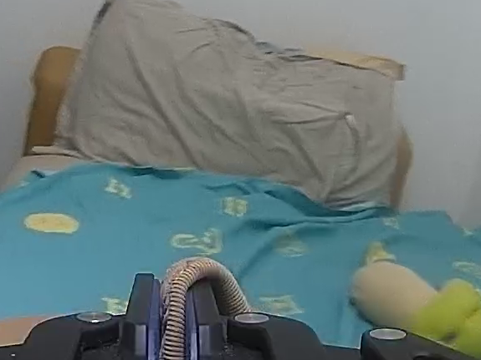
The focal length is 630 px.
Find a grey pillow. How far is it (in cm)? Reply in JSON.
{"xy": [167, 88], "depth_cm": 115.9}
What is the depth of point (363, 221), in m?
1.119
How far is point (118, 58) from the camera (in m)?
1.171
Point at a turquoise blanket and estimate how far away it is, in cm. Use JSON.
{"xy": [56, 245], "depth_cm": 73.6}
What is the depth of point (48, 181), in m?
0.912
